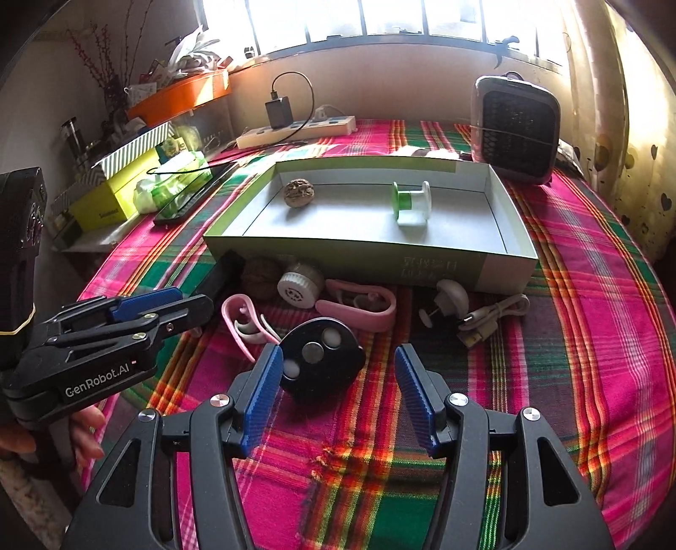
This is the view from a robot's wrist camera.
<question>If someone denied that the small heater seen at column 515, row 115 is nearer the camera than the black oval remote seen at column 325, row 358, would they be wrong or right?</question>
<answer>right</answer>
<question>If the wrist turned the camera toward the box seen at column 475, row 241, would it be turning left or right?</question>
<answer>right</answer>
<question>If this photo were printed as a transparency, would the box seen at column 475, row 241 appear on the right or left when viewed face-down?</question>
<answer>left</answer>
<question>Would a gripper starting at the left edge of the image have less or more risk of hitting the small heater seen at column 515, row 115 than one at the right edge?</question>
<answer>less</answer>
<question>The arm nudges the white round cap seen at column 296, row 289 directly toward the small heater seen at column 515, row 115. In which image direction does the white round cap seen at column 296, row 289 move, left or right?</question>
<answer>right</answer>
